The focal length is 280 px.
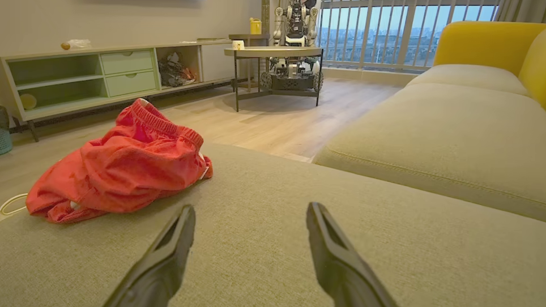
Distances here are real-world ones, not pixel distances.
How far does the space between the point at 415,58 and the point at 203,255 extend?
13.287 feet

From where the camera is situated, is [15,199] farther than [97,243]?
Yes

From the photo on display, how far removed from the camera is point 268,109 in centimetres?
245.0

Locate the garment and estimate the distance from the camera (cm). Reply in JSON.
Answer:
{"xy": [124, 168], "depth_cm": 31.9}

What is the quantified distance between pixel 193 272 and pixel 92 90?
2277 mm

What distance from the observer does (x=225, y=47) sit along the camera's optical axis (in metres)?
2.874

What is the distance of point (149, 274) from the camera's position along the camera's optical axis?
2.76 inches

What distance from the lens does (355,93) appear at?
10.311 ft

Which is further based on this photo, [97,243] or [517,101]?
[517,101]

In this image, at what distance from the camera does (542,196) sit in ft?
1.673

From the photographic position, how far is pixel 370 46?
3928 mm

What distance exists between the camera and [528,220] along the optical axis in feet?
1.208

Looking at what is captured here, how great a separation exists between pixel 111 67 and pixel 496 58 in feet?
9.443

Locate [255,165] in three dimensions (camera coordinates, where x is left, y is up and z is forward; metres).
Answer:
(0.032, -0.021, 0.499)

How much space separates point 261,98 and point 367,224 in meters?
2.587

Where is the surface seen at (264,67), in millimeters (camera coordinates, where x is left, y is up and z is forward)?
(98, 937, 3233)

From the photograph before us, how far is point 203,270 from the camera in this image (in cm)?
26.0

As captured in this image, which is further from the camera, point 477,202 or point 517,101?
point 517,101

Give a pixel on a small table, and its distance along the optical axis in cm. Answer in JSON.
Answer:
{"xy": [274, 52], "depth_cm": 223.8}
